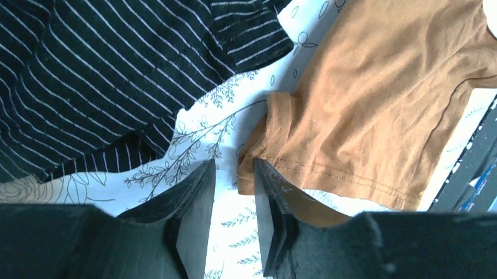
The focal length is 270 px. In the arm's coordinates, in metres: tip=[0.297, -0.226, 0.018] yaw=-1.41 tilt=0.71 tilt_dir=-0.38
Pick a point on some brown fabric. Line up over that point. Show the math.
Brown fabric: pixel (351, 135)
Spot straight below the gripper: (227, 160)
Gap right in the picture ≈ 0.080 m
Gap up in the picture ≈ 0.010 m
Picture right, in the arm's axes = (cos(yaw), sin(yaw)) = (cos(-1.41), sin(-1.41)) = (0.160, -0.987)
Picture up, in the arm's axes = (-sin(yaw), cos(yaw)) = (0.987, 0.160)
Move = gap right · picture right + gap up · picture up = 0.080 · (0.160, -0.987) + 0.010 · (0.987, 0.160) = (0.023, -0.077) m
New position = tip + move = (0.297, -0.226) + (0.023, -0.077) = (0.320, -0.303) m
Length of the move = √(0.023² + (-0.077)²) = 0.080 m
Already lined up (within 0.02 m)? 0.080 ≥ 0.02, so no
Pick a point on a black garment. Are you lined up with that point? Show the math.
Black garment: pixel (101, 52)
Spot straight below the gripper: (227, 160)
Gap right in the picture ≈ -0.058 m
Gap up in the picture ≈ 0.060 m
Picture right, in the arm's axes = (cos(yaw), sin(yaw)) = (cos(-1.41), sin(-1.41)) = (0.160, -0.987)
Picture up, in the arm's axes = (-sin(yaw), cos(yaw)) = (0.987, 0.160)
Move = gap right · picture right + gap up · picture up = -0.058 · (0.160, -0.987) + 0.060 · (0.987, 0.160) = (0.050, 0.067) m
New position = tip + move = (0.297, -0.226) + (0.050, 0.067) = (0.347, -0.159) m
Length of the move = √(0.050² + 0.067²) = 0.084 m
Lined up (within 0.02 m)? 0.084 ≥ 0.02, so no
